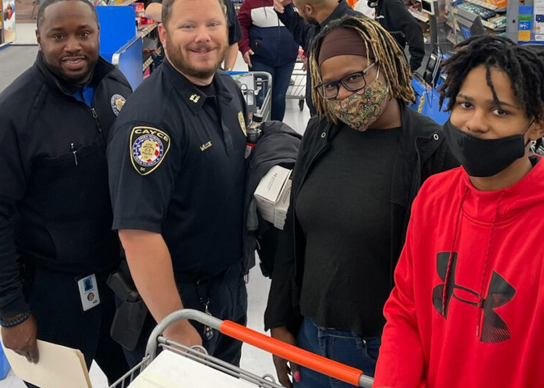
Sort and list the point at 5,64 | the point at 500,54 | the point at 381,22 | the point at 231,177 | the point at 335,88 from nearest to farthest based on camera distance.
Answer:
the point at 500,54
the point at 335,88
the point at 231,177
the point at 5,64
the point at 381,22

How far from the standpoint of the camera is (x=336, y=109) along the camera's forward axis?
155 cm

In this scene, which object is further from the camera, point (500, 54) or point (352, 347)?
point (352, 347)

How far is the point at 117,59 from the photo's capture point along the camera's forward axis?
494cm

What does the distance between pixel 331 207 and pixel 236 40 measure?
4.20 metres

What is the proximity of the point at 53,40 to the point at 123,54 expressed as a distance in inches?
139

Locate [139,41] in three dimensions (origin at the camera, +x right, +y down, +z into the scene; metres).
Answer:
(-1.23, -1.41, 6.58)

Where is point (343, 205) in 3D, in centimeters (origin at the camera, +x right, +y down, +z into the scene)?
(16, 3, 157)

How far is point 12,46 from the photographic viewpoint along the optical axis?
5.31 m

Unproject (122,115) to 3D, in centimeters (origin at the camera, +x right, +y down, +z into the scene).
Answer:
(-38, -20, 184)

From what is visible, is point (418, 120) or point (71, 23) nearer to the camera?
point (418, 120)

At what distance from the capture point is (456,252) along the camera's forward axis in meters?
1.22

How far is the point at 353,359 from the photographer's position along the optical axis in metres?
1.67

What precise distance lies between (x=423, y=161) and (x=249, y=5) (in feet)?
16.7

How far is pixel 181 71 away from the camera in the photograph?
6.18 ft

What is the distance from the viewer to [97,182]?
6.68ft

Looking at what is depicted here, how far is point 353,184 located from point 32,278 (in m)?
1.07

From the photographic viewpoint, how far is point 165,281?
1823 mm

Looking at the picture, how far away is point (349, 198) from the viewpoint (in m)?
1.57

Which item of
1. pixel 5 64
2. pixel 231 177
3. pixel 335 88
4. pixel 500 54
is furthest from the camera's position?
pixel 5 64

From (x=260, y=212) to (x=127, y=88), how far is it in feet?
2.10

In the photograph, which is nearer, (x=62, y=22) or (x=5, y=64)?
(x=62, y=22)

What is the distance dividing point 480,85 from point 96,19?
1.34 metres
